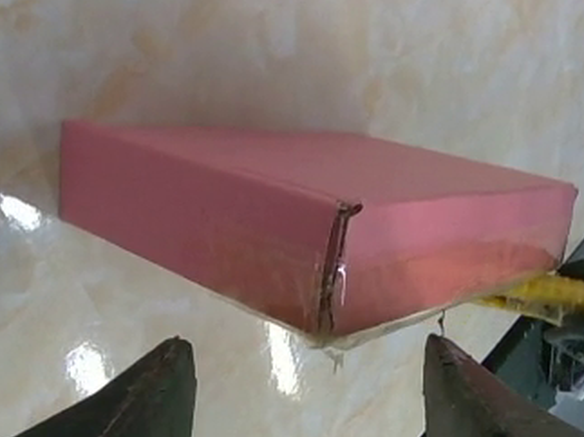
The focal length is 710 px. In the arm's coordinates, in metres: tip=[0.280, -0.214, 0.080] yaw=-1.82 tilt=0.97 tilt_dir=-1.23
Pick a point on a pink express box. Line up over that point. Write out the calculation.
Pink express box: pixel (342, 235)
Where the gripper would land: (113, 275)
Offset right in the picture ≈ -0.010 m, ignoring height (the point only appears right of the landing spot because of the viewpoint)
Offset up in the picture ≈ 0.034 m
Picture right, in the arm's axes = (cos(yaw), sin(yaw)) = (cos(-1.82), sin(-1.82)) = (-0.247, -0.969)
Picture up, in the arm's axes = (-sin(yaw), cos(yaw)) = (0.969, -0.247)
Move = offset right × picture right + offset up × picture up = -0.010 × (-0.247, -0.969) + 0.034 × (0.969, -0.247) = (0.035, 0.001) m
New position = tip + move = (0.280, -0.214) + (0.035, 0.001) = (0.315, -0.213) m
Length of the move = √(0.035² + 0.001²) = 0.035 m
Lined up before the move (within 0.02 m)? 0.035 ≥ 0.02, so no
